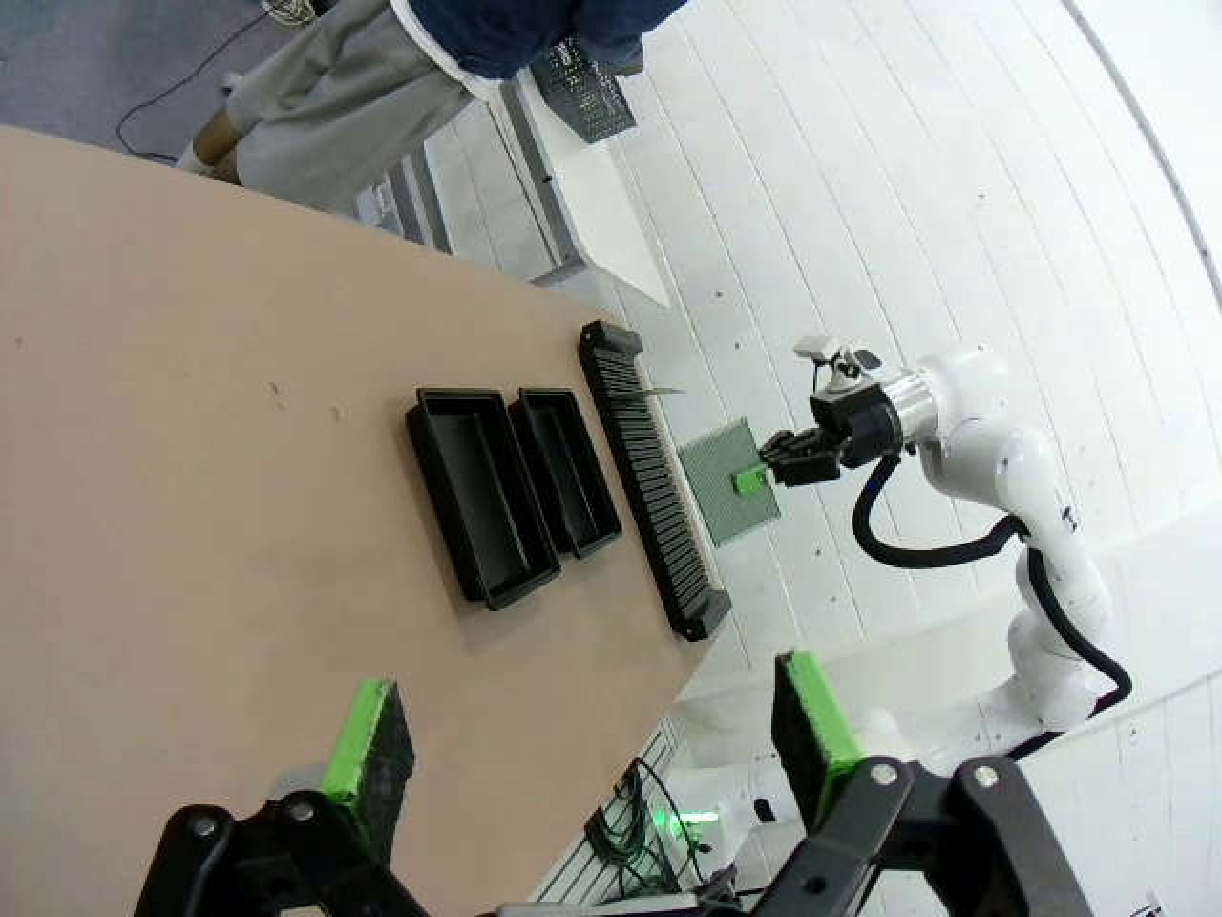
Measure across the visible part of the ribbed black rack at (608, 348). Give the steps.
True size ~ 48.0 cm
Edges: (599, 320), (707, 635)
Size in pixels = sqrt((707 - 599)**2 + (635 - 320)**2) = 333 px
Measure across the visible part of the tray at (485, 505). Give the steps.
True size ~ 18.9 cm
Edges: (446, 391), (518, 598)
Size in pixels = sqrt((518 - 446)**2 + (598 - 391)**2) = 219 px
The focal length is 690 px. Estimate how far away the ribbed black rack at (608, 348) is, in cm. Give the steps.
Distance from the camera = focal length * true size / size in pixels = 690 * 48.0 / 333 = 99.5 cm
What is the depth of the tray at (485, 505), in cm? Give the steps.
Distance from the camera = focal length * true size / size in pixels = 690 * 18.9 / 219 = 59.5 cm
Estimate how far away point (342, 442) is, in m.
0.48
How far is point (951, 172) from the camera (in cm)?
184.5
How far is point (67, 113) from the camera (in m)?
1.06
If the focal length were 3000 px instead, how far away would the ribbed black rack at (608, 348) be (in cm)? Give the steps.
Distance from the camera = focal length * true size / size in pixels = 3000 * 48.0 / 333 = 432.4 cm
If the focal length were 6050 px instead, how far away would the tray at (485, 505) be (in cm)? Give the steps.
Distance from the camera = focal length * true size / size in pixels = 6050 * 18.9 / 219 = 522.1 cm
